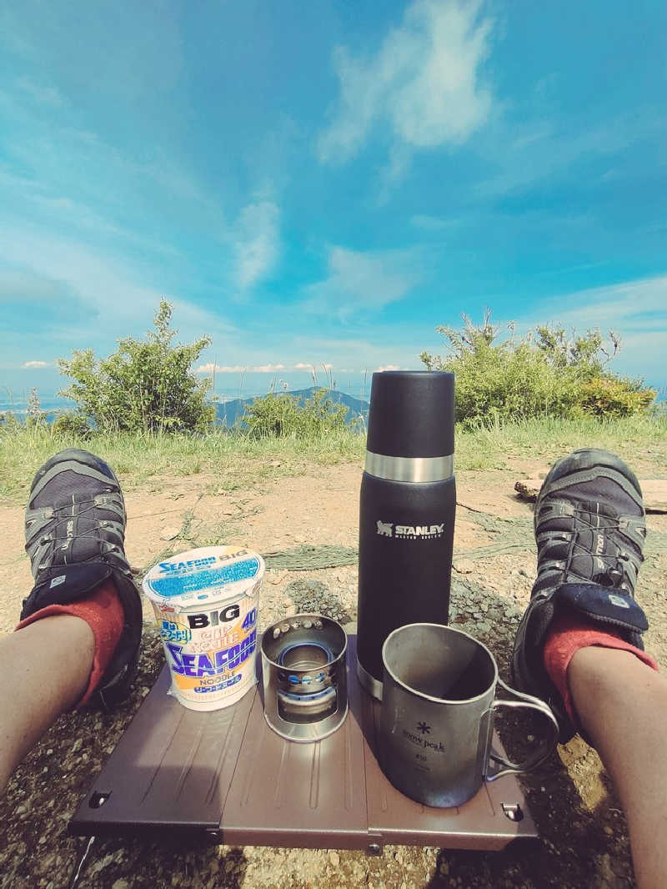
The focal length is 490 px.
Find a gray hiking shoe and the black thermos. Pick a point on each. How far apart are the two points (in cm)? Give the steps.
Gray hiking shoe: pixel (582, 563), depth ~ 49.4 cm
Black thermos: pixel (404, 512), depth ~ 35.2 cm
Offset in the image plane ~ 21.0 cm
Depth offset = 49.4 - 35.2 = 14.2 cm
Total distance = sqrt(offset in the image plane**2 + depth offset**2) = sqrt(21.0**2 + 14.2**2) = 25.4 cm
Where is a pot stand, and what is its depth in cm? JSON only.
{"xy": [279, 784], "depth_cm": 32.5}
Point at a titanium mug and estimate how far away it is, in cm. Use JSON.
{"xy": [445, 715], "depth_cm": 29.4}
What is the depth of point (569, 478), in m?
0.567
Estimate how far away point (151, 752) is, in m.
0.347
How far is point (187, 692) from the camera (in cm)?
38.0
